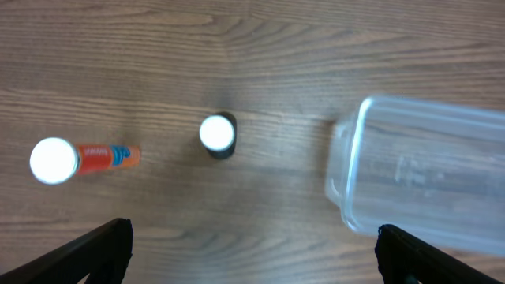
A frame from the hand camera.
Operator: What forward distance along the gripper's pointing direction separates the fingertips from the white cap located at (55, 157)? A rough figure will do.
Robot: 10 cm from the fingertips.
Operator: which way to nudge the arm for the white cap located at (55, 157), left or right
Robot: Left, judging by the image.
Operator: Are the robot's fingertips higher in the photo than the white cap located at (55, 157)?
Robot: No.
